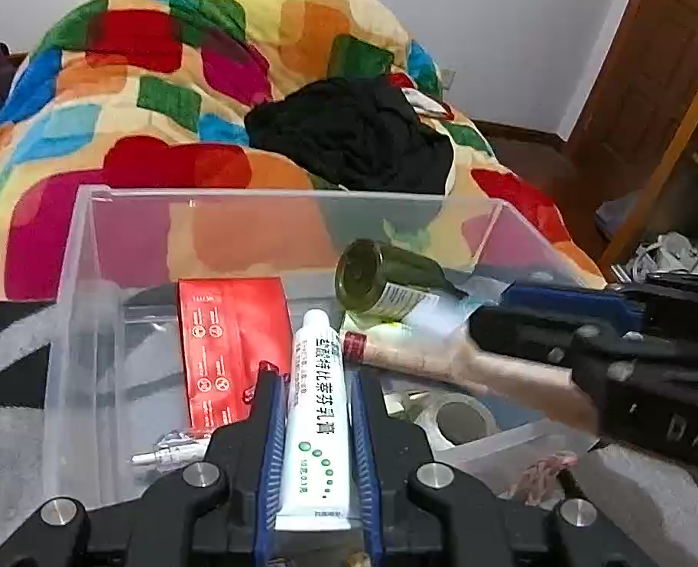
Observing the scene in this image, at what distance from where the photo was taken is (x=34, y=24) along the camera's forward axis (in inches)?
46.35

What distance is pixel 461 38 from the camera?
71.87 inches

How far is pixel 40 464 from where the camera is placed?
15.8 centimetres

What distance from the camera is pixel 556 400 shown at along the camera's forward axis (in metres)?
0.141

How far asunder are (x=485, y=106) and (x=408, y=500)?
237.1cm

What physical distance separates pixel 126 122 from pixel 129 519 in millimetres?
569

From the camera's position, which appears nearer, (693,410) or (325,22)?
(693,410)

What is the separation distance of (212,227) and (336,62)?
0.698 metres

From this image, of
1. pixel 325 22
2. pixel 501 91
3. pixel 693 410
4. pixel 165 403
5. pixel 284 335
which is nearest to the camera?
pixel 693 410

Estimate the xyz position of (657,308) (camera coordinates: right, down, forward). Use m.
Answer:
(0.122, 0.011, 0.157)

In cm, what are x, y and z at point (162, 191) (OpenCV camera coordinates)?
(-9.0, -4.4, 21.2)

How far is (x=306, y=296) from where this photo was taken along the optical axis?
0.932ft

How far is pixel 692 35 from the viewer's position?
56.32 inches

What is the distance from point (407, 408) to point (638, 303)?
0.374 feet

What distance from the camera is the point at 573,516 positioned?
0.219ft

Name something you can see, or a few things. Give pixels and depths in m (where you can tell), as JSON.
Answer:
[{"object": "bright patchwork blanket", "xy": [199, 80], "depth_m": 0.657}, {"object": "red foil packet", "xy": [233, 340], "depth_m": 0.218}, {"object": "clear plastic bin", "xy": [92, 264]}, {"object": "dark green bottle", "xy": [386, 283], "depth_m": 0.245}]

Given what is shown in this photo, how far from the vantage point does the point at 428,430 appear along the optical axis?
0.654 ft

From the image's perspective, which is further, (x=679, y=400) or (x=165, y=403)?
(x=165, y=403)
